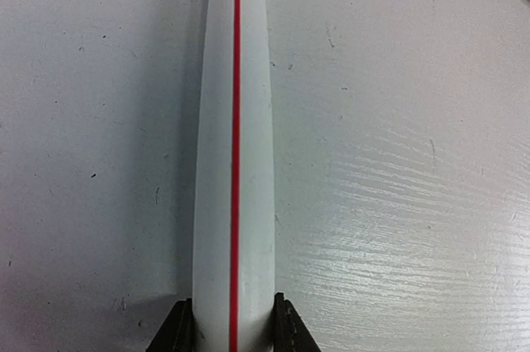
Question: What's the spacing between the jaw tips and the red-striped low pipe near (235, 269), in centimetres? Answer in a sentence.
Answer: The gap between the jaw tips and the red-striped low pipe near (235, 269) is about 1.8 centimetres.

